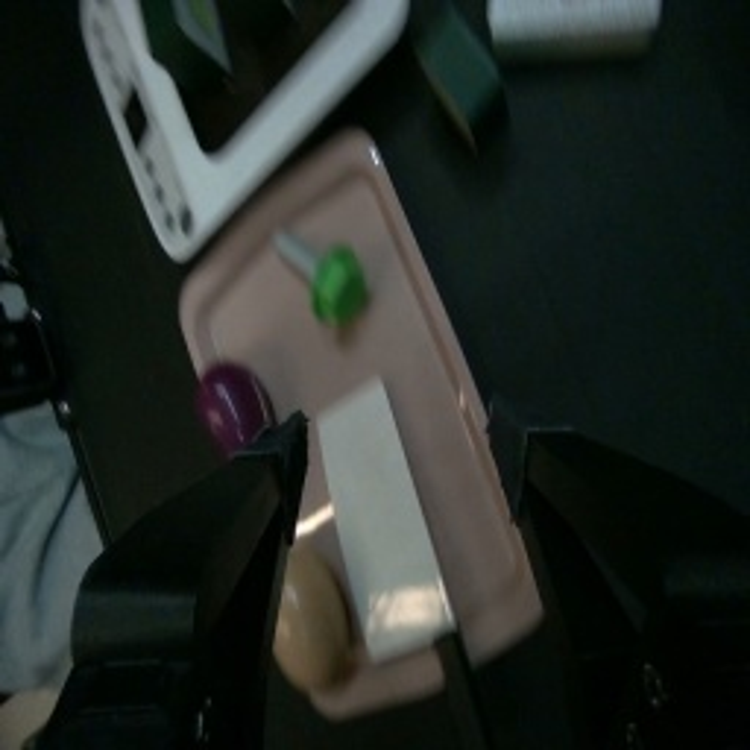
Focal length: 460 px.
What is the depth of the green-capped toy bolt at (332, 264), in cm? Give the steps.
Actual size ≈ 2.5 cm
Endpoints: (307, 280), (353, 253)
Size in pixels = √((353 − 307)² + (280 − 253)²) = 53 px
Depth = focal length × actual size ÷ size in pixels = 460 × 2.5 ÷ 53 = 21.7 cm
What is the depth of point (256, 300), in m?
0.277
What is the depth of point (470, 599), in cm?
23.5
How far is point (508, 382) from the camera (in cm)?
23.0
